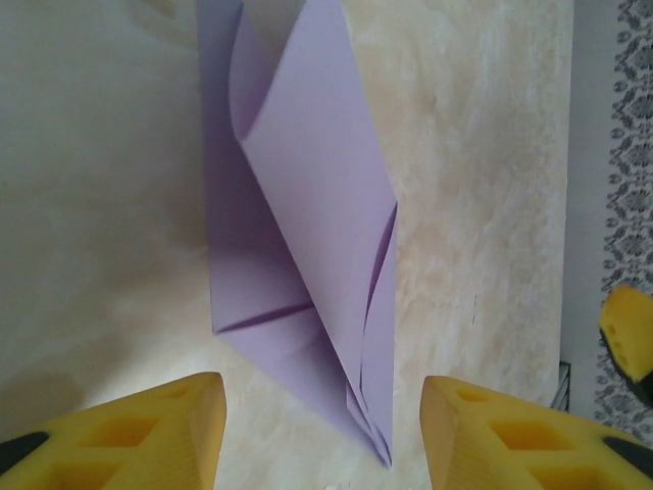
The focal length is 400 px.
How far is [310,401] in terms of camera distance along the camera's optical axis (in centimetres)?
15.6

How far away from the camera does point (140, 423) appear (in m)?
0.073

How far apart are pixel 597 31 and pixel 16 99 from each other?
0.660 metres

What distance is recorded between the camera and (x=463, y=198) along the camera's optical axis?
0.836 feet

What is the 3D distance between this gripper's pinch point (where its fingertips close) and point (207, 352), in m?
0.042

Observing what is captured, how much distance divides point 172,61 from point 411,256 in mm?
146

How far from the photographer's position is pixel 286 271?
141mm

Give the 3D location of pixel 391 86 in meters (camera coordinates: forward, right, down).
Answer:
(0.183, 0.033, -0.074)

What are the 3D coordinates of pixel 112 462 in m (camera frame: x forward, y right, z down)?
(0.059, -0.031, 0.032)

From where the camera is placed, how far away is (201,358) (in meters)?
0.117

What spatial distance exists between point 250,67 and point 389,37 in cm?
8.7

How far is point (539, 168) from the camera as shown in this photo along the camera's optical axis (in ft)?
1.296

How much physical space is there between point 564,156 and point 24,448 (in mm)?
564

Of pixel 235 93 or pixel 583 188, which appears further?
pixel 583 188

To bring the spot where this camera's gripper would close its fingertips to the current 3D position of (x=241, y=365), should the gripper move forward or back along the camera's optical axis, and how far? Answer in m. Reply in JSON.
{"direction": "forward", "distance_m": 0.035}

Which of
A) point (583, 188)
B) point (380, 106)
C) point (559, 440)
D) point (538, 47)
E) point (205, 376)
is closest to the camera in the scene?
point (559, 440)

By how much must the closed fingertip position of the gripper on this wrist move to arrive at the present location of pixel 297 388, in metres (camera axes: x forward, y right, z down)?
(0.056, -0.009, 0.018)

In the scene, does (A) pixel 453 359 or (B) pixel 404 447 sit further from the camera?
(A) pixel 453 359

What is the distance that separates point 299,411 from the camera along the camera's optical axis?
0.151 m

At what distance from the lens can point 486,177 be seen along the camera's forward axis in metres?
0.283

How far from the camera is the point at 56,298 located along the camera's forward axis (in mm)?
88

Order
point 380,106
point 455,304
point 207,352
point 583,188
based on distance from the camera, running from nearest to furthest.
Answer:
1. point 207,352
2. point 380,106
3. point 455,304
4. point 583,188

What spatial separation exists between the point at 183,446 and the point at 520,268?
368 millimetres

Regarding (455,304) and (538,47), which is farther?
(538,47)

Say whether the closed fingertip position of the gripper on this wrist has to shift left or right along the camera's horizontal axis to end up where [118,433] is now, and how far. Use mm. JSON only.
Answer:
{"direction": "left", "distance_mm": 38}

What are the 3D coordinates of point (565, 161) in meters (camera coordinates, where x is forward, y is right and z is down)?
(0.492, 0.304, -0.107)

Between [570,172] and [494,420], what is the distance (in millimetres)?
607
